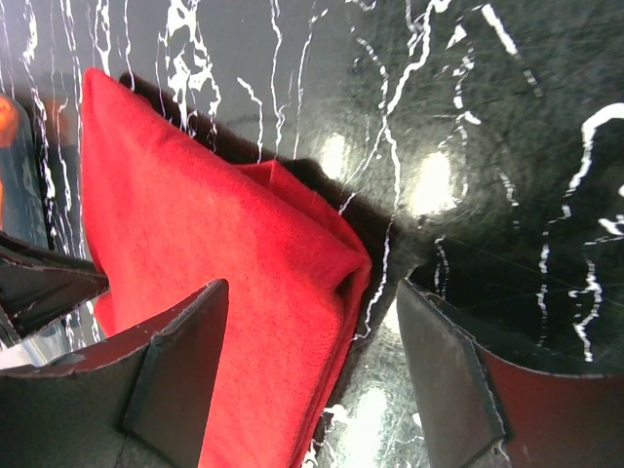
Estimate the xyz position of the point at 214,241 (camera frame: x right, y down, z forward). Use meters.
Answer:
(-0.050, 0.002, 0.188)

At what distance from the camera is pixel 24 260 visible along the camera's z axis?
0.280m

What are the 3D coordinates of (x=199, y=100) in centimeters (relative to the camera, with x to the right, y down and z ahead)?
(-6.5, -7.7, 21.2)

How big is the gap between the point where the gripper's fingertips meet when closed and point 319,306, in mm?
8

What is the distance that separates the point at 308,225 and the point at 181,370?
0.073 m

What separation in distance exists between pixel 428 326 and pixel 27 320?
31.9cm

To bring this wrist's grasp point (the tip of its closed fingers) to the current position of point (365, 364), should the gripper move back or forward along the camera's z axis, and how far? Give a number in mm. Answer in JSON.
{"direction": "forward", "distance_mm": 25}

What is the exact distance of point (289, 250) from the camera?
0.503ft

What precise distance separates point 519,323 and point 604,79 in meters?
0.076

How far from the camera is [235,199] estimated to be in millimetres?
167

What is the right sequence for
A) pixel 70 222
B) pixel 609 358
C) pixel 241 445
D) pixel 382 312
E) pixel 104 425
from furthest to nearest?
1. pixel 70 222
2. pixel 241 445
3. pixel 382 312
4. pixel 609 358
5. pixel 104 425

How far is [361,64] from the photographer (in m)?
0.144

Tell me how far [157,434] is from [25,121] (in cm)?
46.0

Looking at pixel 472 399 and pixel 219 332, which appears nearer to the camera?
pixel 472 399

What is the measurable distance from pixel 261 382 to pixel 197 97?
0.158 m

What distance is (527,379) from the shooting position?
0.060 metres

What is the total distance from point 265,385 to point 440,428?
0.354ft

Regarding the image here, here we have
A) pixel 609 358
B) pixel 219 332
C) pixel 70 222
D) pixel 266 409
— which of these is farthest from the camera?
pixel 70 222

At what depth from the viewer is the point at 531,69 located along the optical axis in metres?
0.109

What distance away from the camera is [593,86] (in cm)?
10.1

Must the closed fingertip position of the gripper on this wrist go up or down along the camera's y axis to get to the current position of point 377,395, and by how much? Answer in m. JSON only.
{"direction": "down", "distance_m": 0.052}

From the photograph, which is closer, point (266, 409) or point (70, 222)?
point (266, 409)

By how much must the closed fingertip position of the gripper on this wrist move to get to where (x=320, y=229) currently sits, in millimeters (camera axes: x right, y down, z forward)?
(3, -23, 1)

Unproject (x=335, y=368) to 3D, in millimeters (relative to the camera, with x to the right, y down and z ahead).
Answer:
(9, 60, 176)

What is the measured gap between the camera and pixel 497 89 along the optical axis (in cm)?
11.6

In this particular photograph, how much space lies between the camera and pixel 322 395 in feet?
0.603

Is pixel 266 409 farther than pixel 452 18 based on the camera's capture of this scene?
Yes
